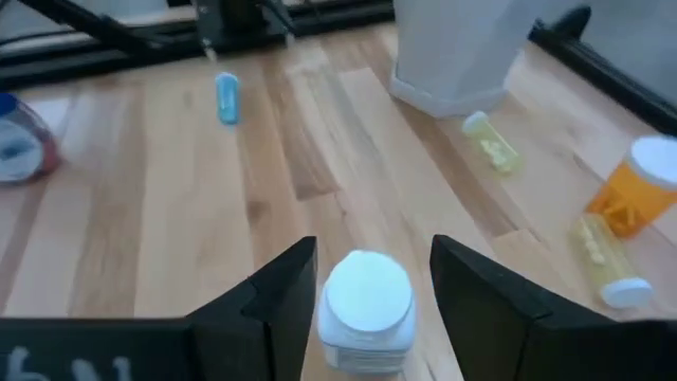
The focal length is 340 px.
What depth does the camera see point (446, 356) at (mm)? It's 214 millimetres away.
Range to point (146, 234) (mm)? That's 282 millimetres.
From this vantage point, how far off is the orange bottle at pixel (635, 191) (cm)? The camera is 23.2 centimetres from the orange bottle at pixel (635, 191).
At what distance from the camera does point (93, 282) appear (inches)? It's roughly 10.1 inches from the lens.
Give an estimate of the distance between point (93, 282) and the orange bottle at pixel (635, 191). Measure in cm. Close to 39.3 centimetres.
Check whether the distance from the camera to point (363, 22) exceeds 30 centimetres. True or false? True.
